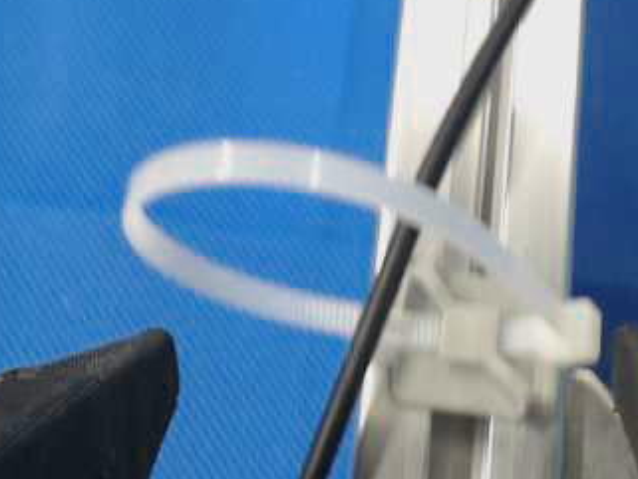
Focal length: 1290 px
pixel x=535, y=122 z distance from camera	204 mm
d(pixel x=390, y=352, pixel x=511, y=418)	19 mm
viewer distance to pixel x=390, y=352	178 mm
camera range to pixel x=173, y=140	230 mm
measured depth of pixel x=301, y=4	241 mm
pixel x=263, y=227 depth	222 mm
